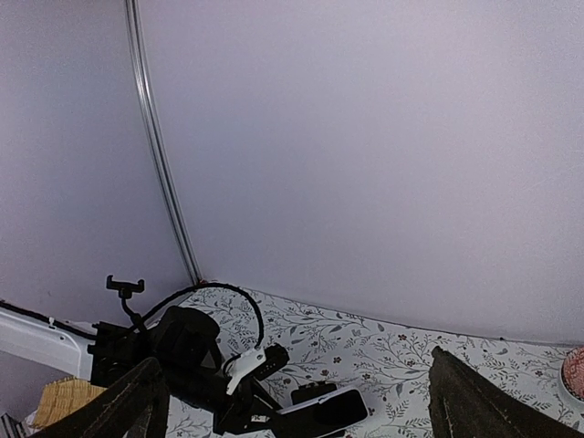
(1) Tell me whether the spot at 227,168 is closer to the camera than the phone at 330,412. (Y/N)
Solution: N
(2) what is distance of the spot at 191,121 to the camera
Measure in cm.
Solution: approx. 74.0 cm
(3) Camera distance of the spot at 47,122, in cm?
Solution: approx. 55.6 cm
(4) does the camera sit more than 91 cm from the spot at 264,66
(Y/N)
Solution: N
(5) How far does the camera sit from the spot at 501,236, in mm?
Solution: approx. 463 mm
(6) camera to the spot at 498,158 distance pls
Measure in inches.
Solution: approx. 16.7 in
